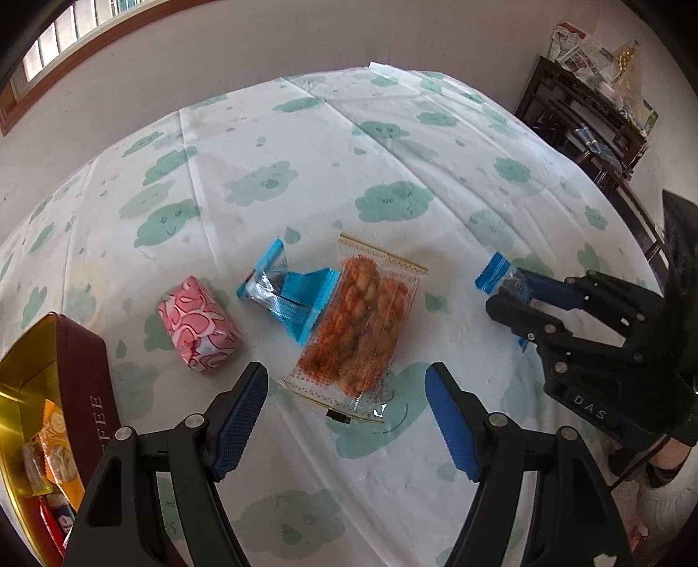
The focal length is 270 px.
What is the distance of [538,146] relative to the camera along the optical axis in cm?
29.4

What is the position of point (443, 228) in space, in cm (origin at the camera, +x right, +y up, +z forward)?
(7.6, 5.4, 19.9)

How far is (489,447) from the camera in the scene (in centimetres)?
6.1

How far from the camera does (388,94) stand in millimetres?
320

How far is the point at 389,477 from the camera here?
0.399 feet

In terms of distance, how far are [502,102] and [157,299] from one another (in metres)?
2.165

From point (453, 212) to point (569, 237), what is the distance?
15.9cm

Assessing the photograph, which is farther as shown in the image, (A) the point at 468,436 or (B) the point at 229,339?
(B) the point at 229,339

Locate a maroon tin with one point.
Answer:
[83,371]

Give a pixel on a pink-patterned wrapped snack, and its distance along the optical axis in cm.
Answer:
[199,325], 12.5 cm

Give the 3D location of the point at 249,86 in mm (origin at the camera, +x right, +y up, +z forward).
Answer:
(-379, 815, 752)

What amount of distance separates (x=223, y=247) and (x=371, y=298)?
11.7 centimetres

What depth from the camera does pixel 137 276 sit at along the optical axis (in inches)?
6.39

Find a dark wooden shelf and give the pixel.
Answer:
[588, 109]

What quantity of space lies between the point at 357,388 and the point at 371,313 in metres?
0.039

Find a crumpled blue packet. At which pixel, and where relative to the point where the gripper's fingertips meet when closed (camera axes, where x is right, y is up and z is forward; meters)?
(292, 300), offset (-0.028, 0.033, 0.008)

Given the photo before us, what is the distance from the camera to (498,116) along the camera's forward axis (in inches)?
11.70

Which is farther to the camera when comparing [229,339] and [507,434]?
[229,339]

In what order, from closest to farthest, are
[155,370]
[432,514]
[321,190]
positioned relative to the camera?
[432,514], [155,370], [321,190]

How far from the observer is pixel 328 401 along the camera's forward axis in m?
0.133

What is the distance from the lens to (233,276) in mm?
168
